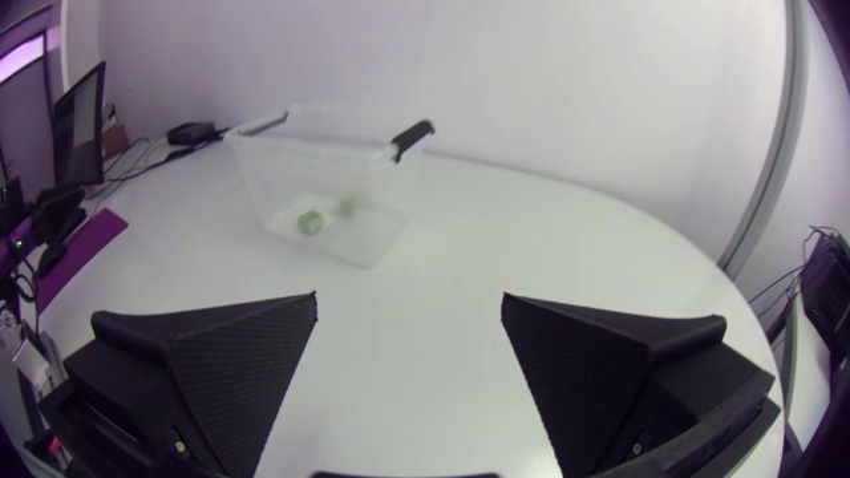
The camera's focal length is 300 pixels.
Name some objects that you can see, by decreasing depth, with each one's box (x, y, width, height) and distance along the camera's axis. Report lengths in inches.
- black electronic device: [167, 122, 51, 24], 33.4 in
- green cube: [298, 210, 26, 25], 16.3 in
- green cube: [339, 191, 16, 25], 14.1 in
- clear plastic bin: [224, 106, 210, 161], 13.6 in

